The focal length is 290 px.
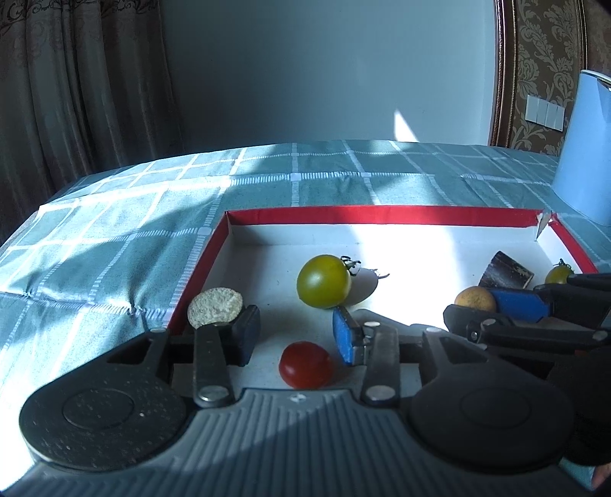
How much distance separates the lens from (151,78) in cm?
90.1

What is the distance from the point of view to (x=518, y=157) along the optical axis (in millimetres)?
448

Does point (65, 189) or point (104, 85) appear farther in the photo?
point (104, 85)

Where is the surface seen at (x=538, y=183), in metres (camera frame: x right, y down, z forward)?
(0.411, -0.100, 0.349)

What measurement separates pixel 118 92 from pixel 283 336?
42.00 inches

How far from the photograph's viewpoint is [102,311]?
0.613ft

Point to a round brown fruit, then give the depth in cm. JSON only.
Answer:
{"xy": [474, 299], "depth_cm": 15.1}

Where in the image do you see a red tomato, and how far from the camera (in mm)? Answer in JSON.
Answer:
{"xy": [306, 365], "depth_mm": 129}

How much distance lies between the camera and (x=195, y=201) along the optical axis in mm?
325

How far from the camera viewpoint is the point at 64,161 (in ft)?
1.869

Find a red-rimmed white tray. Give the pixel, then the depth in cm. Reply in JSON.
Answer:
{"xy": [382, 215], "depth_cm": 22.6}

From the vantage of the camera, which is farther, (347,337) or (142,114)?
(142,114)

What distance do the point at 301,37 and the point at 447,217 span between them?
0.889 meters

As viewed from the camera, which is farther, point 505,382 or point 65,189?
point 65,189

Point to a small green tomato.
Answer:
(558, 274)

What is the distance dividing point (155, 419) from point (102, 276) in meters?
0.230

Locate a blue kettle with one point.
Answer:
(586, 149)

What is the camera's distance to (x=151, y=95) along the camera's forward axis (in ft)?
3.032

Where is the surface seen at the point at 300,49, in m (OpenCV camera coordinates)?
(0.010, -0.657, 0.816)

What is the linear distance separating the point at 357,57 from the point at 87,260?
3.078 ft

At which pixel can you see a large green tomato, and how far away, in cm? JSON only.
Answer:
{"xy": [324, 281], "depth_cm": 16.0}

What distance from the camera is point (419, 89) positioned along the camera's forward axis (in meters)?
0.794

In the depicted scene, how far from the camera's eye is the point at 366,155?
423mm
